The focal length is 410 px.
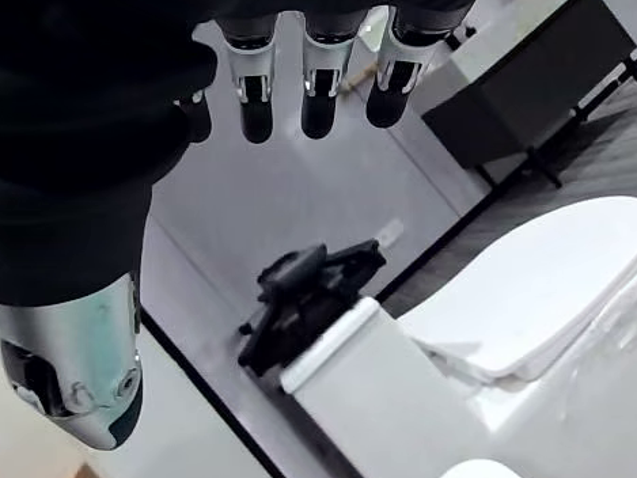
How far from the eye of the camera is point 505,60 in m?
2.060

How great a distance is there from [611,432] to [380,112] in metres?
0.726

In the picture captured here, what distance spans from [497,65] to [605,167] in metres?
0.653

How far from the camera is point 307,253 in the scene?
0.655 metres

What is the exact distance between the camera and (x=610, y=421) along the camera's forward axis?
0.681m

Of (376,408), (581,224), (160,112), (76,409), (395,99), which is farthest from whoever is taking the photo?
(581,224)

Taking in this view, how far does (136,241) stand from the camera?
0.241 feet

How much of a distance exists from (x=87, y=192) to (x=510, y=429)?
2.346 ft

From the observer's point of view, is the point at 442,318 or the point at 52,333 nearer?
the point at 52,333

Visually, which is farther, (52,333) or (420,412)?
(420,412)

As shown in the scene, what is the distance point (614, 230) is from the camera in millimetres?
790

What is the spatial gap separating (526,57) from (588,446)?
193.4 centimetres

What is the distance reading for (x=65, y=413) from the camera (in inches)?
3.08

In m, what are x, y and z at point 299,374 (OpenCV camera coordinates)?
(-0.028, 0.188, 0.583)

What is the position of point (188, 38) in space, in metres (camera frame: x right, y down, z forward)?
(-0.017, -0.027, 0.052)

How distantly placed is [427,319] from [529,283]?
20.6 cm

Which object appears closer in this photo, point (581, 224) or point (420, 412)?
point (420, 412)

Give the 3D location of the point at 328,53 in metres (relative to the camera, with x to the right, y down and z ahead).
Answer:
(0.004, -0.070, 0.154)

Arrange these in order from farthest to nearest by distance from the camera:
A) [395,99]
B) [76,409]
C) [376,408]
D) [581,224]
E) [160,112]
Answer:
1. [581,224]
2. [376,408]
3. [395,99]
4. [76,409]
5. [160,112]

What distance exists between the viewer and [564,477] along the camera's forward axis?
656 mm

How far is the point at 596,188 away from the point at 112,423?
2.161 metres

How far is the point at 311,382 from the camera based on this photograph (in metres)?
0.587

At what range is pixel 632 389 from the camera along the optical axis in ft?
2.279
